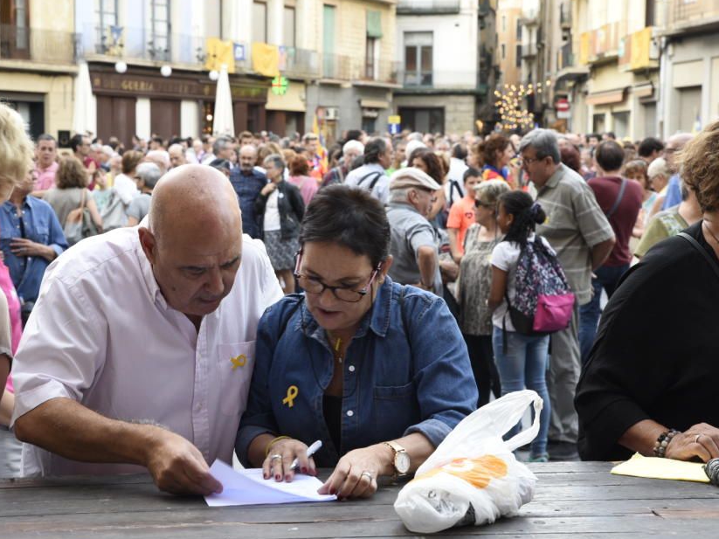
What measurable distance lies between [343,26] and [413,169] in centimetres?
3763

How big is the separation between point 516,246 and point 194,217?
4171 mm

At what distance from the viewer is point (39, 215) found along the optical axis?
22.7 ft

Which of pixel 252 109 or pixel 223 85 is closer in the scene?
pixel 223 85

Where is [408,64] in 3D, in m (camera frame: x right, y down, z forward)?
(2.31, -9.68, 51.30)

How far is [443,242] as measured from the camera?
31.2ft

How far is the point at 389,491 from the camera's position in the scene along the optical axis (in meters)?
2.69

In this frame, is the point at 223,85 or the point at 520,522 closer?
the point at 520,522

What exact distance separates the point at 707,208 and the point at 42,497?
2054mm

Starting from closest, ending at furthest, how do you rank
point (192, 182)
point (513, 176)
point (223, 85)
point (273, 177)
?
1. point (192, 182)
2. point (273, 177)
3. point (513, 176)
4. point (223, 85)

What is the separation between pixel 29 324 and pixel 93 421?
0.38m

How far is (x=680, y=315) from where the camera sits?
3.15m

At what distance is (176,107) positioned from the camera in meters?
36.0

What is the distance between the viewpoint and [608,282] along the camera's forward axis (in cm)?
867

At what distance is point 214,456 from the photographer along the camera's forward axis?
3.14 meters

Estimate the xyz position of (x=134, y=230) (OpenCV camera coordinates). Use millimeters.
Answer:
(-658, -115, 3165)

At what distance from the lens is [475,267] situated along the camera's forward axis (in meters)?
7.03

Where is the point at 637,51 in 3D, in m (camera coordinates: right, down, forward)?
(8.45, -6.62, 33.20)

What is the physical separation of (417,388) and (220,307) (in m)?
0.60

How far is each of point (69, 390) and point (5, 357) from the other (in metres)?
0.19

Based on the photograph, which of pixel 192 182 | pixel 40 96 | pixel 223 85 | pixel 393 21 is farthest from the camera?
pixel 393 21

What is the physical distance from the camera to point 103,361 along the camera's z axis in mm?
2995

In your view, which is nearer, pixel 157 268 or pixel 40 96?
pixel 157 268
